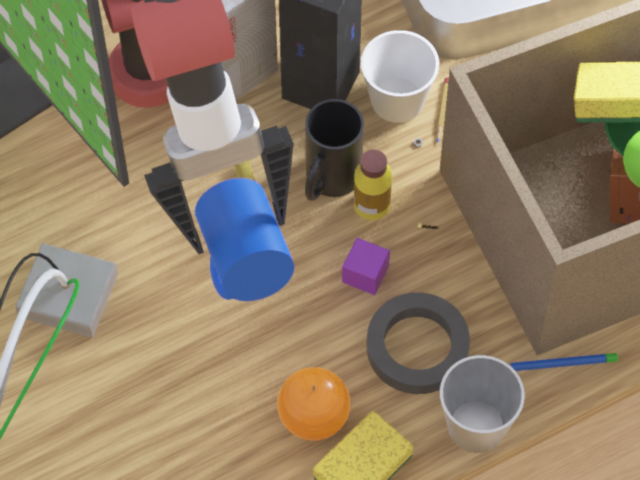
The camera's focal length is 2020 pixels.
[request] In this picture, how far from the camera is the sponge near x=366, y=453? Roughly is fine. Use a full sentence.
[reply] The sponge near x=366, y=453 sits 217 cm from the camera.
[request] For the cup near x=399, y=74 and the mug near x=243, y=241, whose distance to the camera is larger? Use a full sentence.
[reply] In terms of distance to the camera, between the cup near x=399, y=74 and the mug near x=243, y=241 the larger belongs to the cup.
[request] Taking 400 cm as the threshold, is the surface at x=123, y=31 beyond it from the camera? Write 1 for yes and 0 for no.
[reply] 0
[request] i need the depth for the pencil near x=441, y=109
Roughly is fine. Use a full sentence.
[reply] In camera coordinates, the pencil near x=441, y=109 has a depth of 240 cm.
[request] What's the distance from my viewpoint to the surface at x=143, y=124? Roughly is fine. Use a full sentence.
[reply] From the look of it, the surface at x=143, y=124 is 240 cm from the camera.
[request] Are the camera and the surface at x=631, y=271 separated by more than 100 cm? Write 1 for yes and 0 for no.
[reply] 1
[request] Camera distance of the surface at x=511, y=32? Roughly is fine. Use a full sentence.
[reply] In camera coordinates, the surface at x=511, y=32 has a depth of 243 cm.
